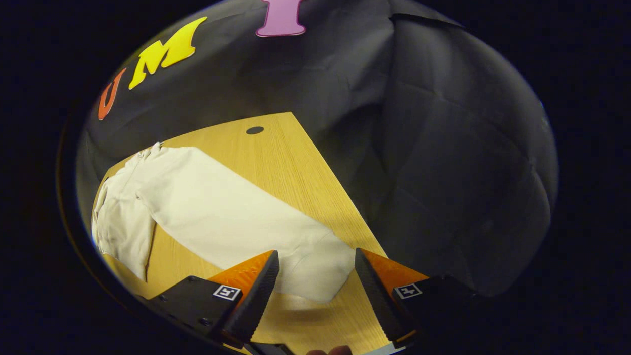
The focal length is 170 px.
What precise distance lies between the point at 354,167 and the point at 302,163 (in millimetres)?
491

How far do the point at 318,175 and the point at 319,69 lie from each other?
0.472 metres

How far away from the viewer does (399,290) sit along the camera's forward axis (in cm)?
5.9

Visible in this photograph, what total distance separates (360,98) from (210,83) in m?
0.559

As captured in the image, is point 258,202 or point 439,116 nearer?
point 258,202

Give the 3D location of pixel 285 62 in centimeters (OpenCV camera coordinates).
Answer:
(-10.5, -45.0, 41.6)

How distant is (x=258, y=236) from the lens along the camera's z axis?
0.606ft

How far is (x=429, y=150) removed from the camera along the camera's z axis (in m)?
0.386

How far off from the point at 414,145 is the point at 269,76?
553 mm

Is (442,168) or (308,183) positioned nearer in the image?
(308,183)

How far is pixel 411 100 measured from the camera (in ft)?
1.320

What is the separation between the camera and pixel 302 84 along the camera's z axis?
0.497 metres

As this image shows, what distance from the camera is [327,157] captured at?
0.694 meters

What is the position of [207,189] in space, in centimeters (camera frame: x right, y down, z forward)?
(-19.6, 2.4, 24.7)

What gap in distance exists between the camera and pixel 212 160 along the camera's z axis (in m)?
0.322

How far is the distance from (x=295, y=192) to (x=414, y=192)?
0.417m

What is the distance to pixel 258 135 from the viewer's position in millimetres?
421

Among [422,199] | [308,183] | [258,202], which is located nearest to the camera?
[258,202]

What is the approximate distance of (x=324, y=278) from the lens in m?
0.139

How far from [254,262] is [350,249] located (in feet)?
0.361

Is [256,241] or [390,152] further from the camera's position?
[390,152]

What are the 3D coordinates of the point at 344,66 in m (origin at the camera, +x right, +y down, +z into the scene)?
(0.101, -0.456, 0.445)

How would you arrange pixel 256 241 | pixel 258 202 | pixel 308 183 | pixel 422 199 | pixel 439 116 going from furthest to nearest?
pixel 422 199 → pixel 439 116 → pixel 308 183 → pixel 258 202 → pixel 256 241
